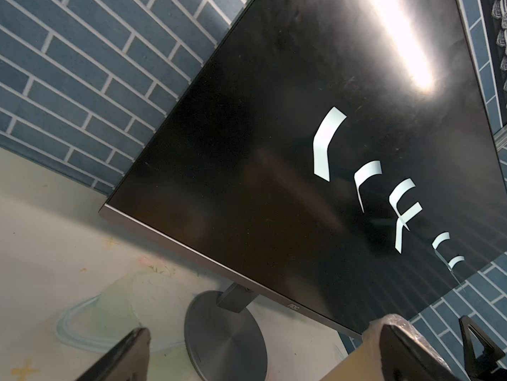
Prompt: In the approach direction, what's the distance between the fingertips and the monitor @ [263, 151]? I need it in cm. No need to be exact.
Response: 17 cm

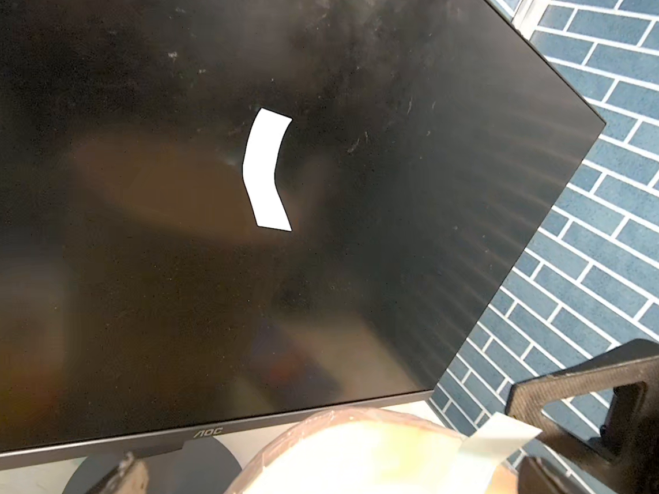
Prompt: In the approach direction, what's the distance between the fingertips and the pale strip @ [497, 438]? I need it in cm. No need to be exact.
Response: 4 cm

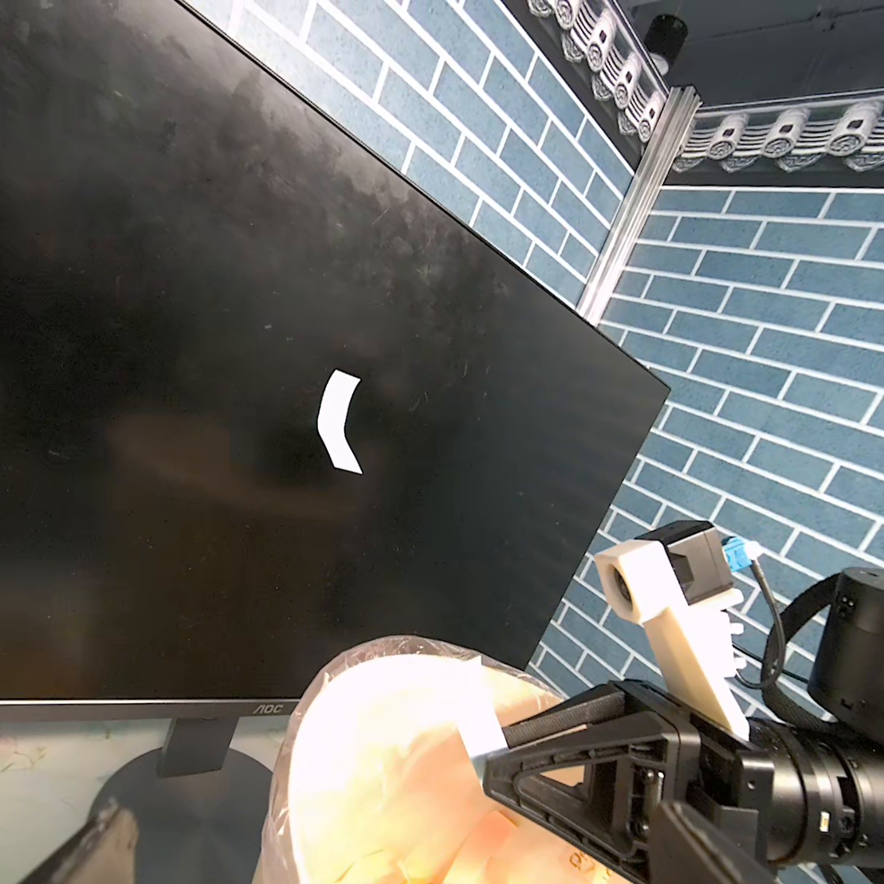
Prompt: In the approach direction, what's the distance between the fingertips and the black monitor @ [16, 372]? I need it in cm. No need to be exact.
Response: 19 cm

